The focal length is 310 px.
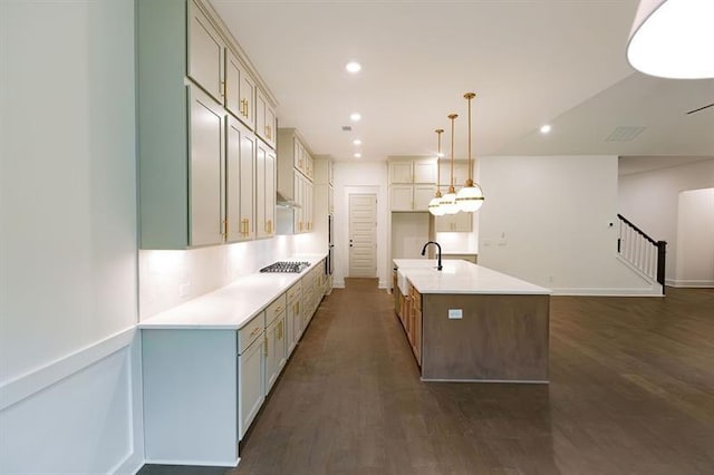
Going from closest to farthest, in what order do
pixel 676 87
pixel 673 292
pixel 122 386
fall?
pixel 122 386, pixel 676 87, pixel 673 292

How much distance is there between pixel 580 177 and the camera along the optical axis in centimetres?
661

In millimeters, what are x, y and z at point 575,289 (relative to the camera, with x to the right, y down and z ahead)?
(4611, 1097, 6613)

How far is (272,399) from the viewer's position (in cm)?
265

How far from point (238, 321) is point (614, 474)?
7.97 ft

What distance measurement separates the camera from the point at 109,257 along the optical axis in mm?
1683

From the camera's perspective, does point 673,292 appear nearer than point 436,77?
No

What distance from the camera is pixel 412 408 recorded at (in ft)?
8.29

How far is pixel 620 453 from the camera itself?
2039mm

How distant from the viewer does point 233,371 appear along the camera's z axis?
6.27ft

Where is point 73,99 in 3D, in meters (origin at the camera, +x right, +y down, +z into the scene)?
(-1.31, -0.64, 1.45)

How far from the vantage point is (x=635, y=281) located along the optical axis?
6555 mm

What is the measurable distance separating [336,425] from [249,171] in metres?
2.21

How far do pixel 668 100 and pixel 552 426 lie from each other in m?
5.36

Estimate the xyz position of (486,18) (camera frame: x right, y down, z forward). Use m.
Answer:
(0.93, -1.56, 2.23)

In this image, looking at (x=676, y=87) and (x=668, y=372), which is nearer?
(x=668, y=372)

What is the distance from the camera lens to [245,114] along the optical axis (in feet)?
8.87

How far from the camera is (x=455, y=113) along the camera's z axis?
4.13 metres

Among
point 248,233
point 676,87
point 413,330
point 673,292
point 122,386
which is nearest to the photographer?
point 122,386

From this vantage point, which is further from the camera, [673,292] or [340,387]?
[673,292]

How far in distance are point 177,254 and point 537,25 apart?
3.14m

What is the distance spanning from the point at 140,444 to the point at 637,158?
9.65 metres

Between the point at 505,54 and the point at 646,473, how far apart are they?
124 inches
